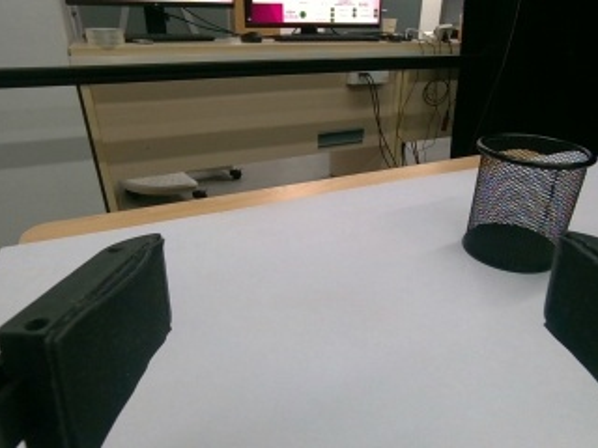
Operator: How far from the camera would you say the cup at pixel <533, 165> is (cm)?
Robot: 30.0 centimeters
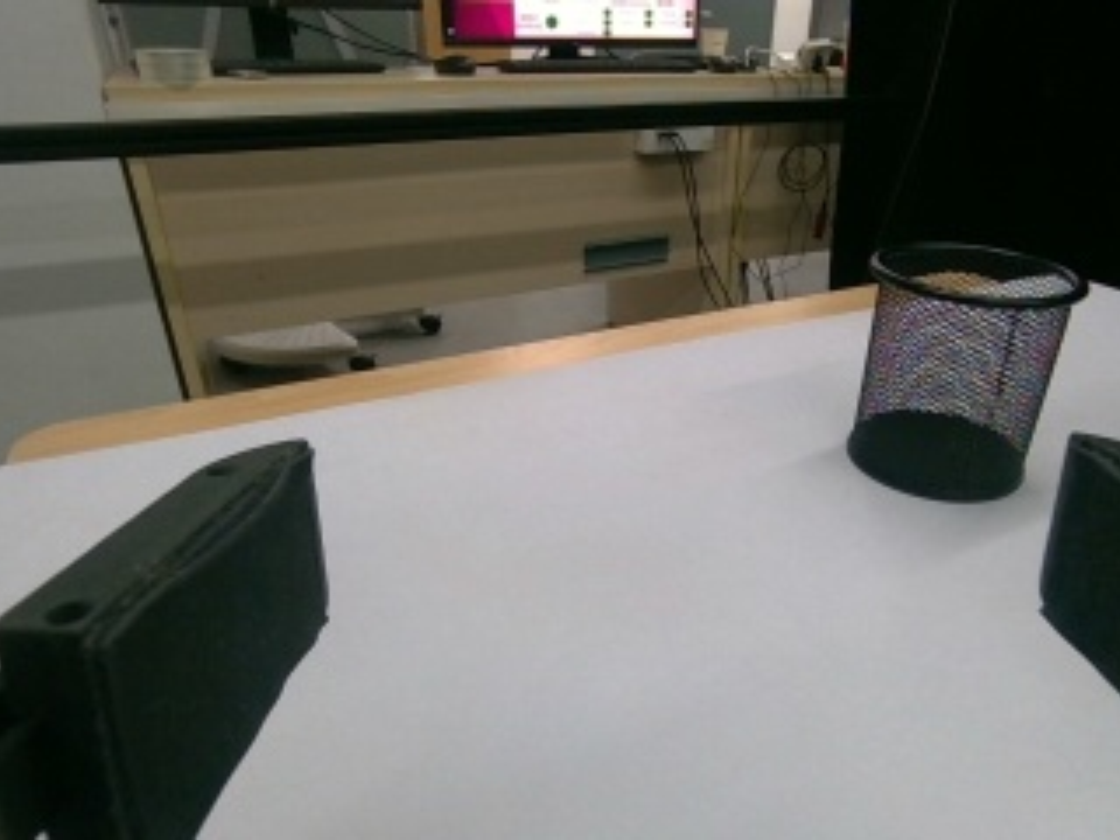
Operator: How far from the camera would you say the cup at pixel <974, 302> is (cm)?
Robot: 30.3 centimeters
